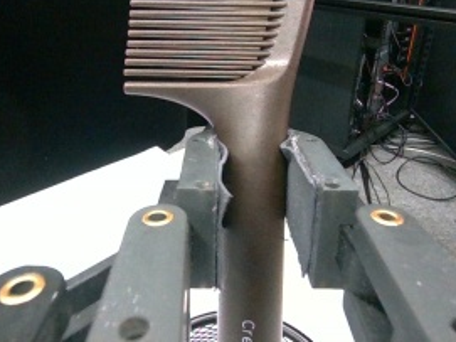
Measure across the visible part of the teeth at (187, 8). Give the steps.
Real size: about 4.0 cm
Opposite edges: (132, 8), (283, 8)
Size in the image = 283 - 132 = 151 px
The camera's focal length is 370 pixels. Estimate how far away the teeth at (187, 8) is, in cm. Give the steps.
Depth = focal length * real size / size in the image = 370 * 4.0 / 151 = 9.8 cm
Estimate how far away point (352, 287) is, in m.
0.07
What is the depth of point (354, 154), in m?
1.61
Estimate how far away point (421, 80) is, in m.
1.77
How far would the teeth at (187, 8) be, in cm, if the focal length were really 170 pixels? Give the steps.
Depth = focal length * real size / size in the image = 170 * 4.0 / 151 = 4.5 cm
